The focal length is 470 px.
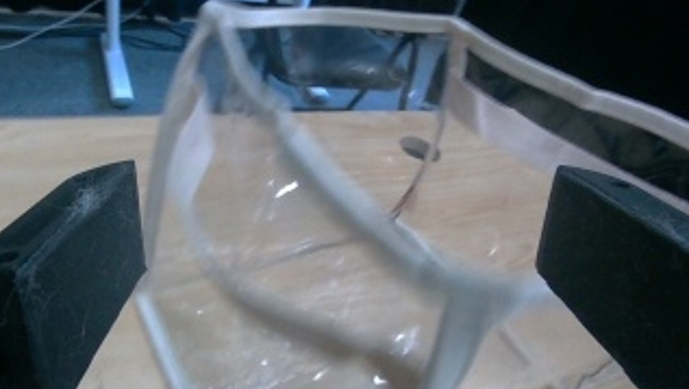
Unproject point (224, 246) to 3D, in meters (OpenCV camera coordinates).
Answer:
(-0.097, 0.042, 0.376)

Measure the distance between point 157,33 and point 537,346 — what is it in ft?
6.59

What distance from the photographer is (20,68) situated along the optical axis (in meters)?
1.51

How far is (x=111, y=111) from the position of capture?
146.5cm

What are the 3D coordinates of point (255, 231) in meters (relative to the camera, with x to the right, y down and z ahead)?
(-0.076, 0.031, 0.399)

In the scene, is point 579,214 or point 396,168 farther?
point 396,168

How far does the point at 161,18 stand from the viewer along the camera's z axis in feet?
6.56

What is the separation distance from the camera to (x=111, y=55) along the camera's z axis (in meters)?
1.64

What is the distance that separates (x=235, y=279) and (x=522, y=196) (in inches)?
14.07

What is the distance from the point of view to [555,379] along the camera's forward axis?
0.37m

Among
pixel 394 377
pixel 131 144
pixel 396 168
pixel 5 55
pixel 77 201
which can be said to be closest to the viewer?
pixel 77 201

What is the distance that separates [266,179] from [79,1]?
1.86 metres

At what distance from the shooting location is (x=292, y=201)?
440 mm

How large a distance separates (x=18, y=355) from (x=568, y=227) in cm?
9.4

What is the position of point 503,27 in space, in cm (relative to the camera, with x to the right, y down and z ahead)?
(55.2, -58.8, 168.5)

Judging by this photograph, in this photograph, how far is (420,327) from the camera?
37.3cm

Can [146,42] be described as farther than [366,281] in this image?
Yes

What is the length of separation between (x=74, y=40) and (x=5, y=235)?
2.06 meters

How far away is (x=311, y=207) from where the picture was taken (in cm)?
44.0

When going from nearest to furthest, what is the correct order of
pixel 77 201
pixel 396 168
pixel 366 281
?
pixel 77 201
pixel 366 281
pixel 396 168

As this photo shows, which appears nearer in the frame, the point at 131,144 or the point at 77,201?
the point at 77,201

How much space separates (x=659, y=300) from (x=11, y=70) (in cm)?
188.1

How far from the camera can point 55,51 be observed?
1.64 m
